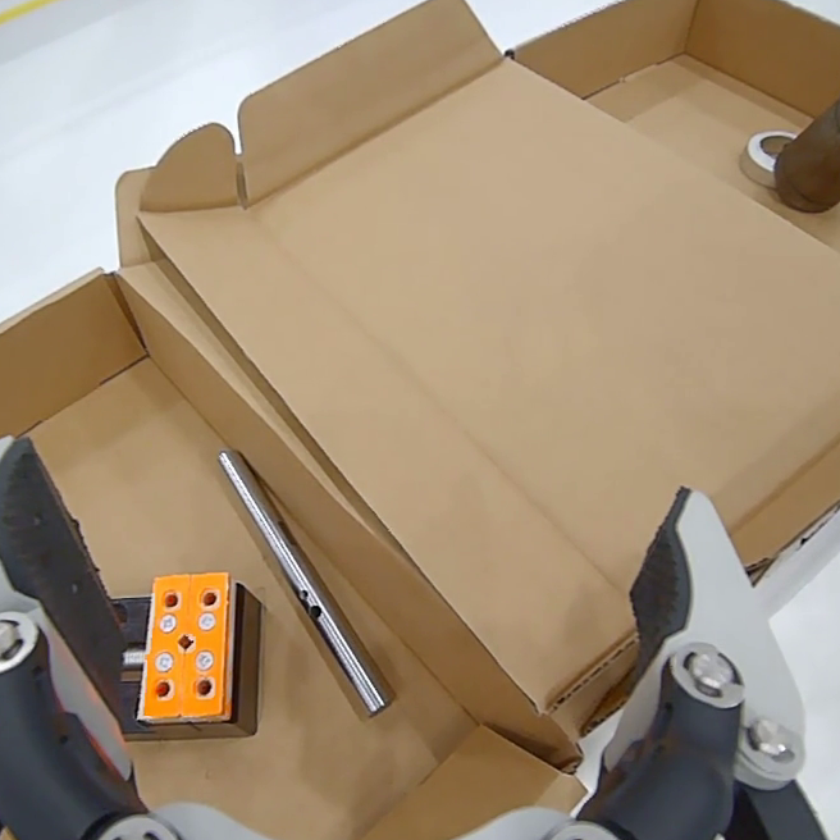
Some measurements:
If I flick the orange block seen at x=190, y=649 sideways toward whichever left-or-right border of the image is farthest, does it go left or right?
Right
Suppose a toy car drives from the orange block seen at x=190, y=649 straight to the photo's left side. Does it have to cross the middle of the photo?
No
